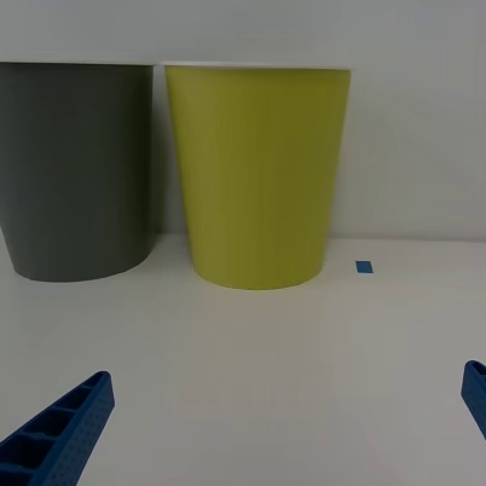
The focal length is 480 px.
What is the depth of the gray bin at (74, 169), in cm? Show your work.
Actual span ≈ 22.8 cm
Edge pixels: (81, 64), (81, 281)
Apparent span = 281 - 64 = 217 px
Depth = focal length * actual span / apparent span = 480 * 22.8 / 217 = 50.4 cm
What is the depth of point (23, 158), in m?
0.458
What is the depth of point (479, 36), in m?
0.585
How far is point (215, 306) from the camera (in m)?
0.476
